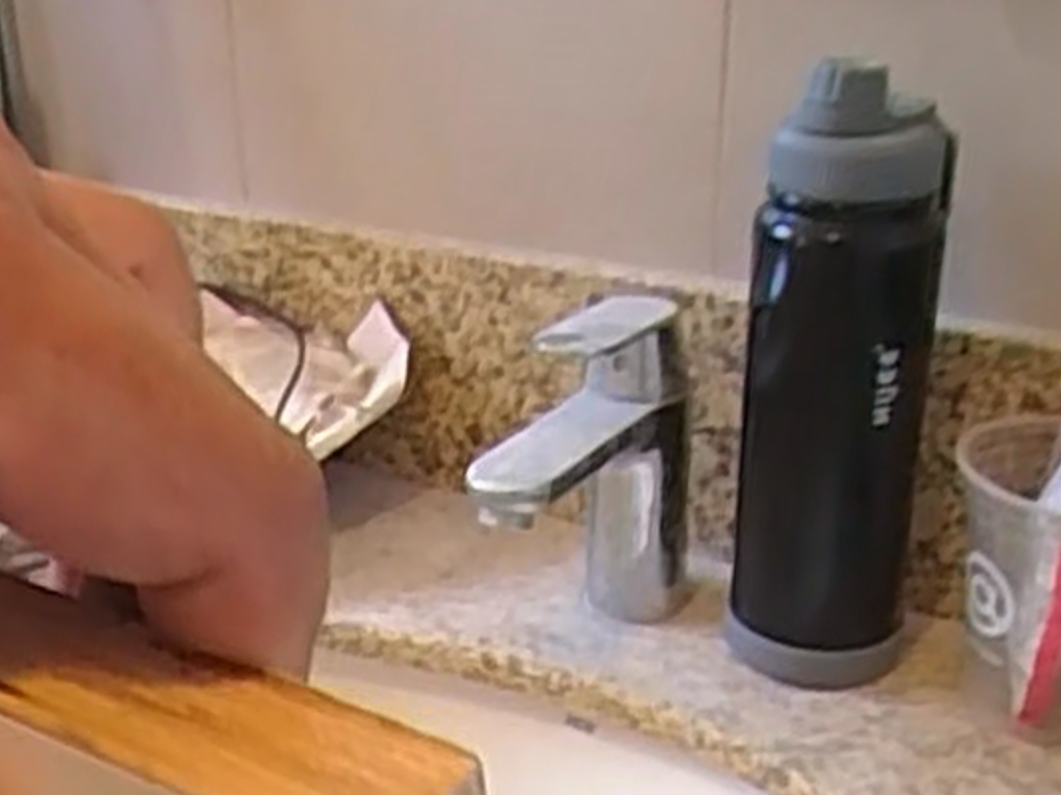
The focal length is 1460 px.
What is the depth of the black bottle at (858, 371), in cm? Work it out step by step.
Endpoints: (870, 59), (799, 687)
Actual span ≈ 27.8 cm
Span in the image = √((870 − 799)² + (687 − 59)²) = 632 px
Depth = focal length × actual span ÷ span in the image = 1460 × 27.8 ÷ 632 = 64.2 cm
